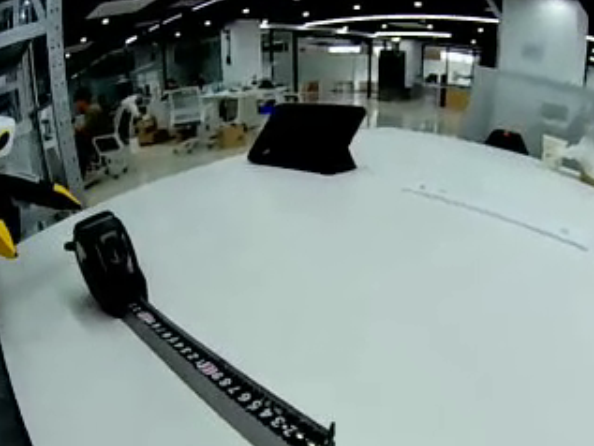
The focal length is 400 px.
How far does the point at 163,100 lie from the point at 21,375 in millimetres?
4992

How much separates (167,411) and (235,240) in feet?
0.80

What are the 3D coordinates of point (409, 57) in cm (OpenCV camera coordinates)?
(152.7, -253.7, 536.7)

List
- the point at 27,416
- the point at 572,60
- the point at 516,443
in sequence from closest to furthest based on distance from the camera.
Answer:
the point at 516,443, the point at 27,416, the point at 572,60

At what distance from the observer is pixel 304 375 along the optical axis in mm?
247

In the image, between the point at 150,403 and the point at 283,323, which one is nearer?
the point at 150,403

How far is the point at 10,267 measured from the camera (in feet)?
1.59

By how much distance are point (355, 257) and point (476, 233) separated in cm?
16.4

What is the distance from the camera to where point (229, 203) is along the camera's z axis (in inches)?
22.40

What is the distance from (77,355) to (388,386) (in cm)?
25.1

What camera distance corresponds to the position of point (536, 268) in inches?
14.27

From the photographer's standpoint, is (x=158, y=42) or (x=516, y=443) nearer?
(x=516, y=443)

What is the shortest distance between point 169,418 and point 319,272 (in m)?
0.20

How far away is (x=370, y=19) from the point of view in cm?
553.5

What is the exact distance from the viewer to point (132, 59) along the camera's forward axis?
5392 mm

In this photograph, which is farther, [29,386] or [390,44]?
[390,44]

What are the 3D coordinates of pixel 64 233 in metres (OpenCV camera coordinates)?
(-0.375, -0.008, 0.570)

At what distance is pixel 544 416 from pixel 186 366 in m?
0.25

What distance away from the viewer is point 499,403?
208 mm

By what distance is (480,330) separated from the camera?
0.907 ft

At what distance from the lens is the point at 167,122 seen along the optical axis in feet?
15.12

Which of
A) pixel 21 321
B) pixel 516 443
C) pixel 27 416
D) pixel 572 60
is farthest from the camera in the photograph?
pixel 572 60

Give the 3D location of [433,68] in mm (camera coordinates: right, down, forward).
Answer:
(1847, -2350, 5245)
